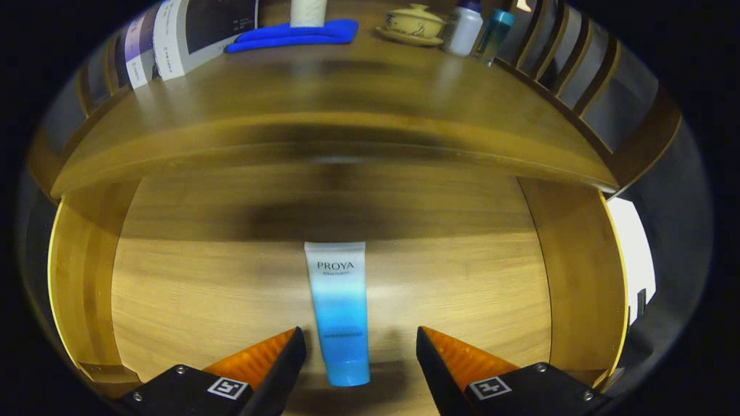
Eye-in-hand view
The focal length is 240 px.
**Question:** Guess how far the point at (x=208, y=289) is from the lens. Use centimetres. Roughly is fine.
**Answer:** Roughly 15cm.

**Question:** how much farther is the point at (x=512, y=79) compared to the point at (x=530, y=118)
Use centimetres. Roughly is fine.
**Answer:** About 8cm.

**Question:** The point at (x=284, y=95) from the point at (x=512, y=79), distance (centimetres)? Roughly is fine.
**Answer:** ~31cm

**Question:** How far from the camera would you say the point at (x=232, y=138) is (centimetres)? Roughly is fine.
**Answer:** About 9cm from the camera.

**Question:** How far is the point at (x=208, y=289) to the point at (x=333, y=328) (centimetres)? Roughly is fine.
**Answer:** I'd say 11cm.

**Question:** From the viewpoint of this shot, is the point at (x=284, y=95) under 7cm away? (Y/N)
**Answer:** N.

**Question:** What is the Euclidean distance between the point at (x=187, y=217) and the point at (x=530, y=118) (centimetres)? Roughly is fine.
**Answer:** Around 33cm, point to point.

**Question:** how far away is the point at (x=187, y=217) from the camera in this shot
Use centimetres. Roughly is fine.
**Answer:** 18cm.

